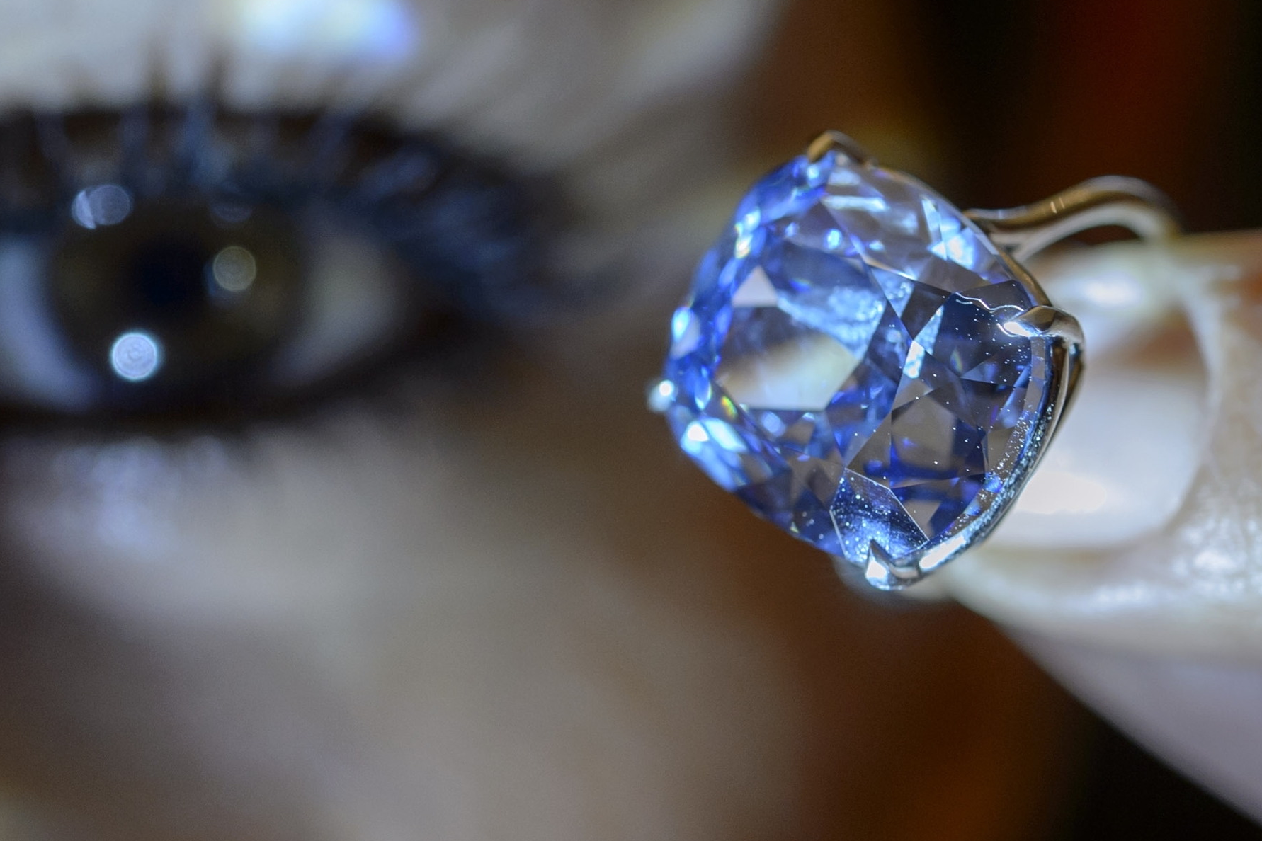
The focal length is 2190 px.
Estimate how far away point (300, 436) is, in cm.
10.8
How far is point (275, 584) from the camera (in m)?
0.106
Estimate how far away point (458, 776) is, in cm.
10.5
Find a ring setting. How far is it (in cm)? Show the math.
Location: (879, 353)
Opposite edges: (705, 468), (1141, 183)
Size in pixels = √((1141 − 705)² + (468 − 183)²) = 521 px
True size ≈ 1.9 cm
Distance = focal length × true size / size in pixels = 2190 × 1.9 / 521 = 8.0 cm
